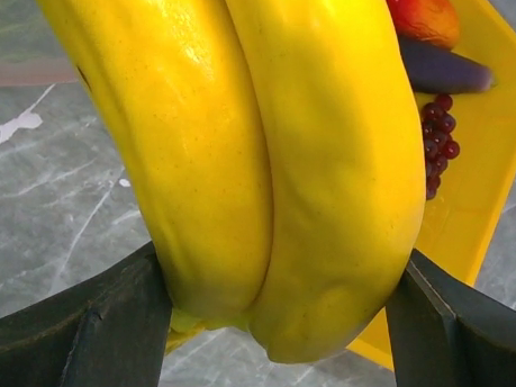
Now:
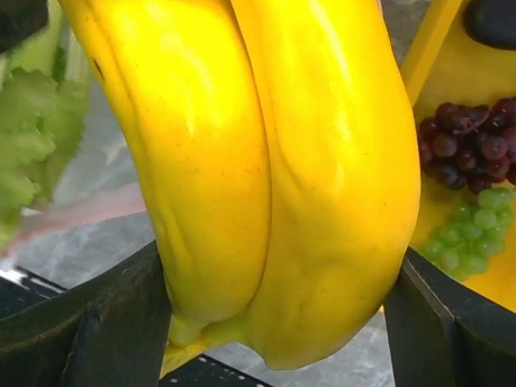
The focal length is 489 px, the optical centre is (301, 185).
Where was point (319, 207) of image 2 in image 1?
moved
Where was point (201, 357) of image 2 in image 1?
hidden
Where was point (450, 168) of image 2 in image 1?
hidden
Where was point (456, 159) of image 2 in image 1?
hidden
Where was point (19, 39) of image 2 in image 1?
moved
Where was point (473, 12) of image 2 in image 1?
hidden
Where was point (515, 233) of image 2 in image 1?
hidden
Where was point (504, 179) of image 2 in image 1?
hidden
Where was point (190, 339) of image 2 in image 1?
moved
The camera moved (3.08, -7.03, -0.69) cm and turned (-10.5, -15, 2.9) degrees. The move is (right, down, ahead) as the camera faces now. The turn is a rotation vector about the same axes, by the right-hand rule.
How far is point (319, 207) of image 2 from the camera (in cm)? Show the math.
Match in image 1: it moved, so can't triangulate
Depth ≈ 10.5 cm
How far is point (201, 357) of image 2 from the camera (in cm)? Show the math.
Match in image 1: hidden, so can't triangulate
Depth ≈ 42.7 cm
